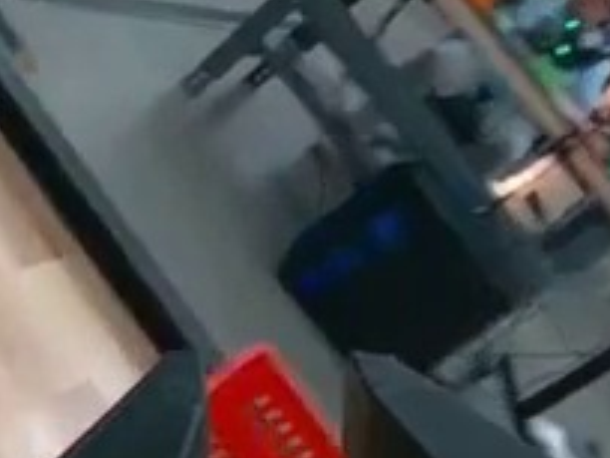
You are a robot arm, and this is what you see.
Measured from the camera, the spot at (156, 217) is 2.4 meters away.
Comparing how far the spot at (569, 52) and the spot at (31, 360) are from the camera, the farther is the spot at (569, 52).
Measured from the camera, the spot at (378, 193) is 2.7 meters away.
